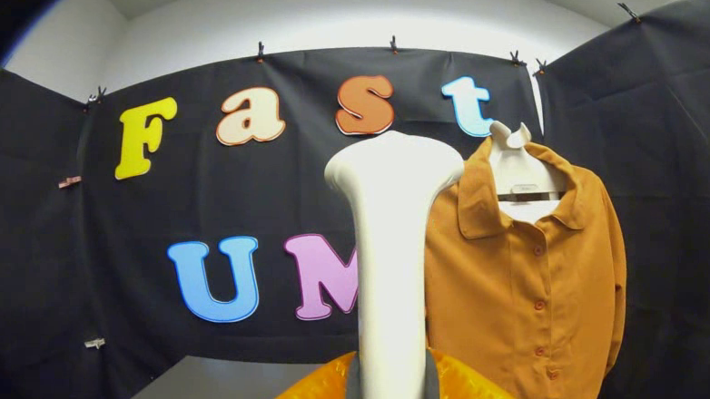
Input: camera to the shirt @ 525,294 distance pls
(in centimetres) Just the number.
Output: 36.3
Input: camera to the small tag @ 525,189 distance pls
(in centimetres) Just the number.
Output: 41.1
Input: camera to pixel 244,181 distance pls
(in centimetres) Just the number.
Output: 91.4
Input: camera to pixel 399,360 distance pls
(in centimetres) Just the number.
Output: 10.4
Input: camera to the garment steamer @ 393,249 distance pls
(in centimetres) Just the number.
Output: 13.4
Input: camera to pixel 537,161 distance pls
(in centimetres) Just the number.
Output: 42.6
